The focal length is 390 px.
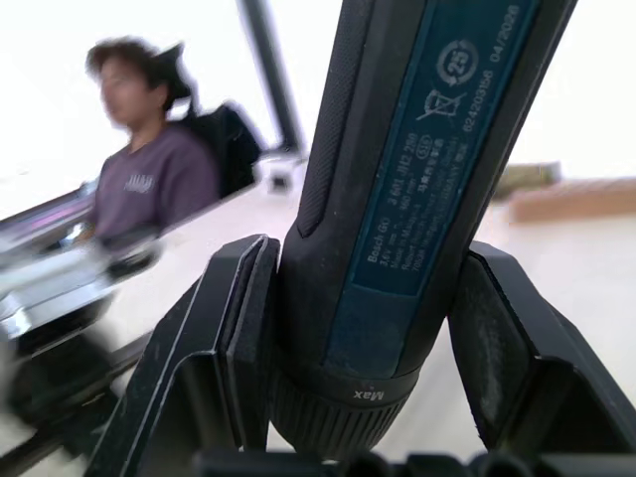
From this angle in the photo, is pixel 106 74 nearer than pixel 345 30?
No

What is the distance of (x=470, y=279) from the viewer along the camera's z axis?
2.90 inches

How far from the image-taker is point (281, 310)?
0.267ft

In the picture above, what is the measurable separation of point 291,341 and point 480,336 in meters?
0.037

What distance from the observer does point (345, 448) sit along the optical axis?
9.1 cm

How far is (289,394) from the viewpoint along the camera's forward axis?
8.8 centimetres

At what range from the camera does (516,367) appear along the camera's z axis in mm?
61

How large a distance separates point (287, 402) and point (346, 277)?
0.129 ft

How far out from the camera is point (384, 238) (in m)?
0.066

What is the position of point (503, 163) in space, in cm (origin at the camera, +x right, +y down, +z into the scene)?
(3.0, -1.2, 6.4)

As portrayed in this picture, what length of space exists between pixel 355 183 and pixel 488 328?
0.034 meters

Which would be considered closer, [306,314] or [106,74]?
[306,314]

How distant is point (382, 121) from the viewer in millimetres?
60

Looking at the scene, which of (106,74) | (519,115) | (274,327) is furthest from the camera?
(106,74)

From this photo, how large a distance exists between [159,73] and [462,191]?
1.027m

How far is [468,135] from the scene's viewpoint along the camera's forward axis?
0.196 ft

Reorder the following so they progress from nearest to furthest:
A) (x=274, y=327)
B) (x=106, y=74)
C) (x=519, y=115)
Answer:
1. (x=519, y=115)
2. (x=274, y=327)
3. (x=106, y=74)

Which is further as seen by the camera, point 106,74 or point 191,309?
point 106,74

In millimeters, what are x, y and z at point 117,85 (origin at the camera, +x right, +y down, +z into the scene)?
(-469, -351, 900)

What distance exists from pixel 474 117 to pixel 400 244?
23mm

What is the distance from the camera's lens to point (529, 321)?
0.061 metres

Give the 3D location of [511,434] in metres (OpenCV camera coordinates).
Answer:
(0.032, 0.033, 0.063)

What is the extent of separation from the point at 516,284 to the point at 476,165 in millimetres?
23
